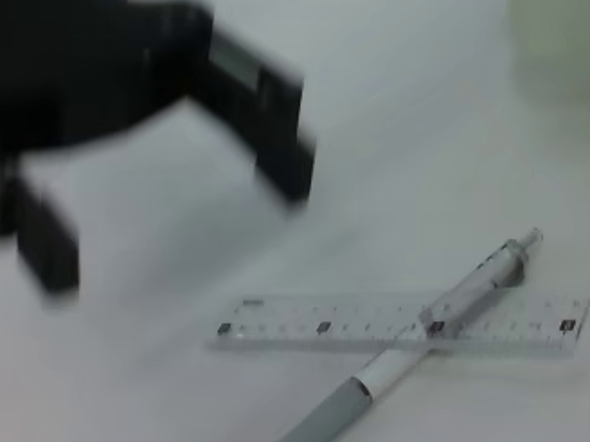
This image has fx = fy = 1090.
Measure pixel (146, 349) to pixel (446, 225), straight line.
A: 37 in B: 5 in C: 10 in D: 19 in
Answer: B: 5 in
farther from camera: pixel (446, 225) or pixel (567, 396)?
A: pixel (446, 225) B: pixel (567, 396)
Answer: A: pixel (446, 225)
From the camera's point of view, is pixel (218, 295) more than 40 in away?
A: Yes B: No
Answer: B: No
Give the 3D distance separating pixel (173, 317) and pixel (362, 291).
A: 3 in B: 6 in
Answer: A: 3 in
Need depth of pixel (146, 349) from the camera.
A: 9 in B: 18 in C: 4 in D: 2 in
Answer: B: 18 in
